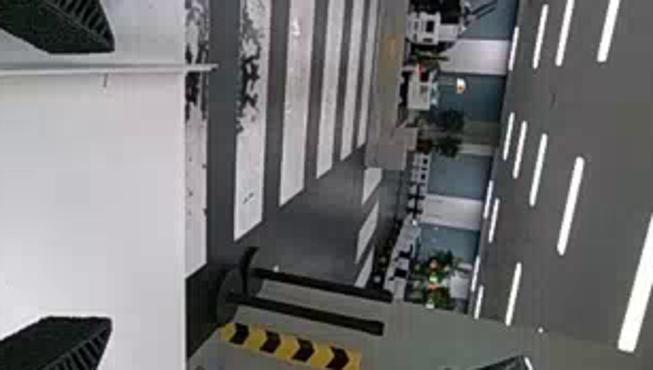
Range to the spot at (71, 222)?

0.40 meters from the camera.

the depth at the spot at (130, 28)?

I'd estimate 0.45 meters.

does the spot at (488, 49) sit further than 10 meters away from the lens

Yes

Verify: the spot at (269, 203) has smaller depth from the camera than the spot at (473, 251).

Yes

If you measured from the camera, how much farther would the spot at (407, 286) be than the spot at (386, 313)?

by 7.68 meters

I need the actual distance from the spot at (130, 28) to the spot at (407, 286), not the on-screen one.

Somewhere around 10.69 meters.

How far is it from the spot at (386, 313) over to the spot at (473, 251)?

12.50 meters or so.

